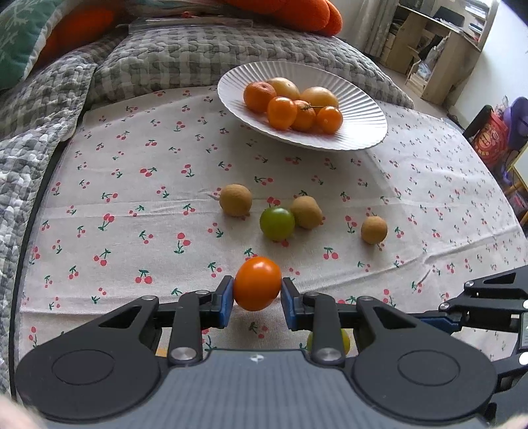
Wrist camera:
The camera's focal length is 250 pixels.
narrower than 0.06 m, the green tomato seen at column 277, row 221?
Yes
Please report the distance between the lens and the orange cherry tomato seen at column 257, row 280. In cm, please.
Its depth is about 14.1 cm.
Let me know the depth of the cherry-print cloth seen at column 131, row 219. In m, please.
I'd estimate 0.195 m.
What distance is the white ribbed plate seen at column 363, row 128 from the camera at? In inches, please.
Estimated at 10.2 in.
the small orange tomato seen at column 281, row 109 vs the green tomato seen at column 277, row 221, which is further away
The small orange tomato is more distant.
